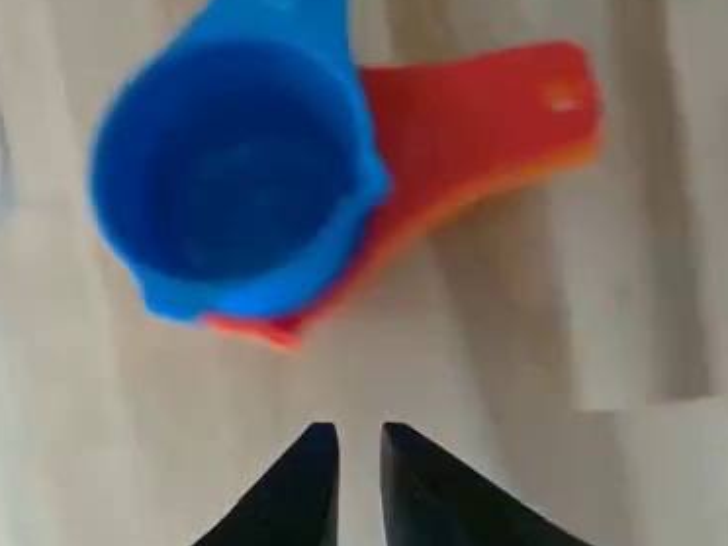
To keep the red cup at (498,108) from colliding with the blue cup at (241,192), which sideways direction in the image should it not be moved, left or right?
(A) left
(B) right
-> A
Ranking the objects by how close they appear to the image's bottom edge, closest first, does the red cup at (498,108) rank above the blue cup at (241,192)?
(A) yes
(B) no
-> B
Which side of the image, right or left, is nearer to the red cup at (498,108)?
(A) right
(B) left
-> A
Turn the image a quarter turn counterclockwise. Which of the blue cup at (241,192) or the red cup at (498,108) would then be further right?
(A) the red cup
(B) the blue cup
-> B
